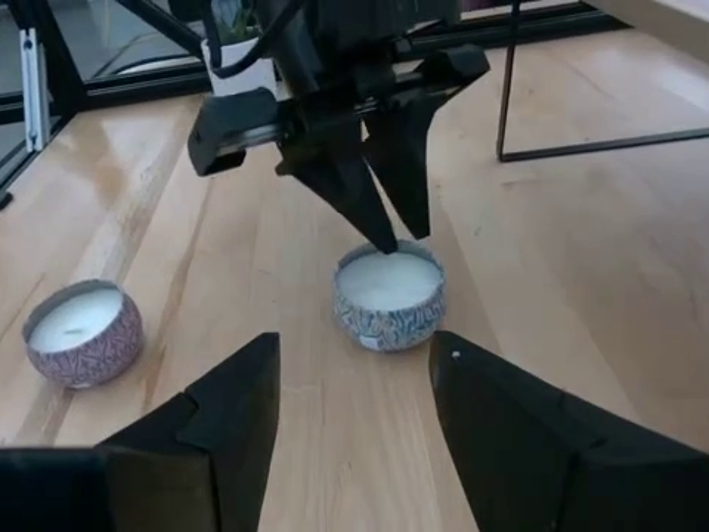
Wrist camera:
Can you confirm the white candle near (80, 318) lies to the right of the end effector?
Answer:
no
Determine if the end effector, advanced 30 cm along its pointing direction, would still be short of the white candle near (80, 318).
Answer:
no
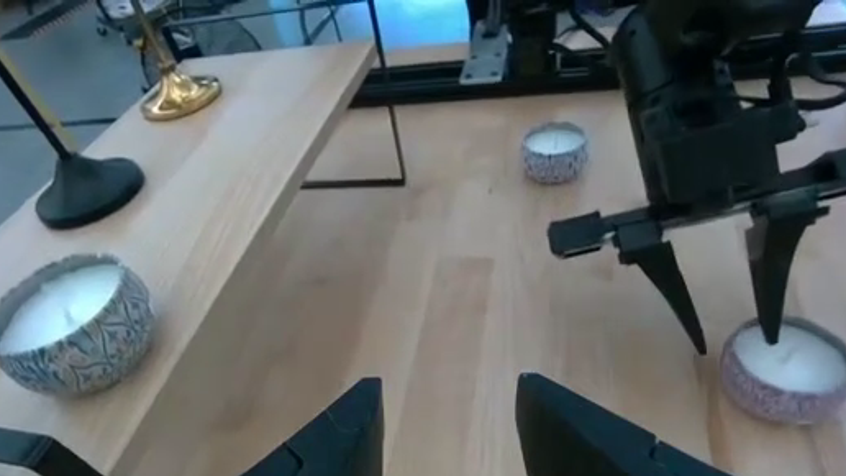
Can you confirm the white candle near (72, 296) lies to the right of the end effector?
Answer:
no
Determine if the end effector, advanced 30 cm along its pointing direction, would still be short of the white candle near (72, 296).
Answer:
no
